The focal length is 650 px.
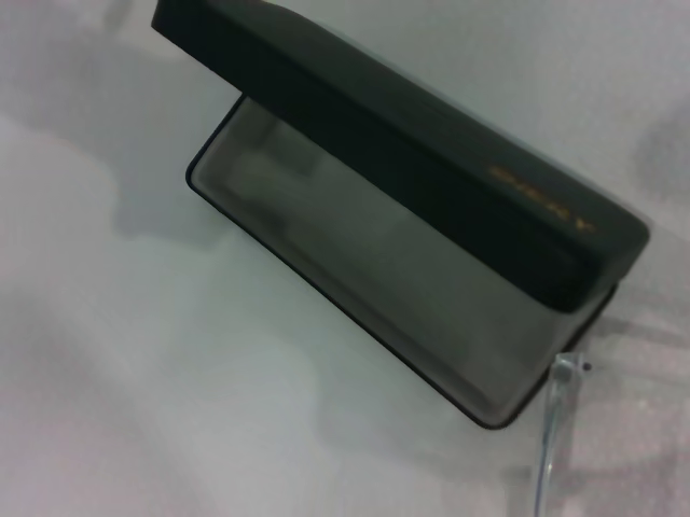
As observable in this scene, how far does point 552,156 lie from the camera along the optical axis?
0.794 ft

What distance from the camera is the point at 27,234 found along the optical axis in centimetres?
32.0

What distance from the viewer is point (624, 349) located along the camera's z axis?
22.5cm

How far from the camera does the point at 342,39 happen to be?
27.6 cm

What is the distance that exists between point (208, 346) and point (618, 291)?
163mm

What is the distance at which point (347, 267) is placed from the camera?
0.26 m

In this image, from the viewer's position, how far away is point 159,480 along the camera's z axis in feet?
0.90

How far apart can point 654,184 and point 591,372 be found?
0.07m

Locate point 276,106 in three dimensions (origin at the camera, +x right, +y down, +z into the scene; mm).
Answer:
(-24, -49, 207)

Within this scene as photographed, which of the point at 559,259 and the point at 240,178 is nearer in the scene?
the point at 559,259

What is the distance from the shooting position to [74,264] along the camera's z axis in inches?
12.10

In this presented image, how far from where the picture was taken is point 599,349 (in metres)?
0.23

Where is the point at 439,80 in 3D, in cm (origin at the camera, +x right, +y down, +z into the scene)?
(3.4, -7.2, 26.0)

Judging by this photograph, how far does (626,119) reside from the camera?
236 mm

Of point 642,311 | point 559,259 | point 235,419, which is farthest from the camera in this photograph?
point 235,419

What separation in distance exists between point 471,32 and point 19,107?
0.23m

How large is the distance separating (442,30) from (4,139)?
0.23m

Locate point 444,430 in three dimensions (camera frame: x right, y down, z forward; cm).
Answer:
(3.4, 6.2, 24.0)

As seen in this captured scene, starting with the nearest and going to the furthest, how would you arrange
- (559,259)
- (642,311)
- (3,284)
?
(559,259) < (642,311) < (3,284)

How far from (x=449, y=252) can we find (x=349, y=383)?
0.06 metres

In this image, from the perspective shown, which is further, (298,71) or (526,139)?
(526,139)

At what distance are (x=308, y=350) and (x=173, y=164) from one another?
109 mm
